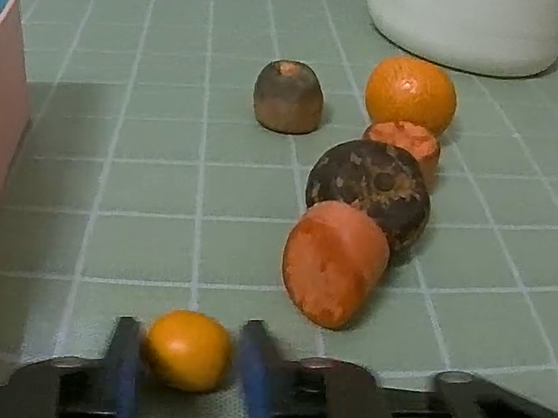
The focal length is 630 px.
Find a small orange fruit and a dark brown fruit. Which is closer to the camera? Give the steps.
Small orange fruit: pixel (185, 345), depth: about 15.0 cm
Dark brown fruit: pixel (367, 174), depth: about 20.2 cm
Compare the depths: 15.0 < 20.2
Closer to the camera: small orange fruit
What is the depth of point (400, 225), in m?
0.193
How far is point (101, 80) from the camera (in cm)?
30.9
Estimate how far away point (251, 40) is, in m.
0.355
